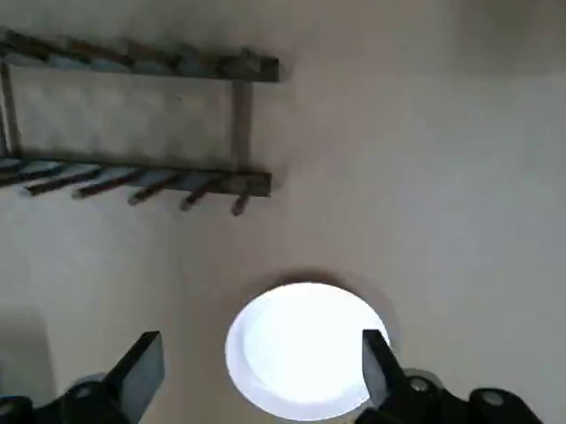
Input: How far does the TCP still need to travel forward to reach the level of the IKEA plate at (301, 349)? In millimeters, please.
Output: 233 millimeters.
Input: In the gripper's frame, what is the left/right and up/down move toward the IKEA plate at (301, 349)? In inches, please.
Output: Right by 1.1 inches, down by 5.3 inches.
